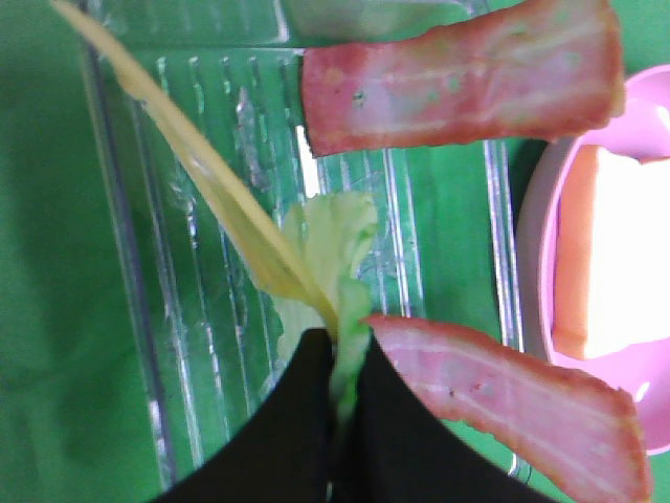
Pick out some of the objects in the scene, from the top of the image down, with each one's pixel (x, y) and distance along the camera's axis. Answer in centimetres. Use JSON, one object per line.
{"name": "bacon slice", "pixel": [546, 69], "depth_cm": 16.6}
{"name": "pink bowl", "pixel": [643, 131], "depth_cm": 29.7}
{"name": "bread slice", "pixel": [611, 290], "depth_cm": 26.1}
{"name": "clear plastic tray", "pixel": [206, 339], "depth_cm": 19.1}
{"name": "bacon slice", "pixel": [583, 433], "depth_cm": 17.9}

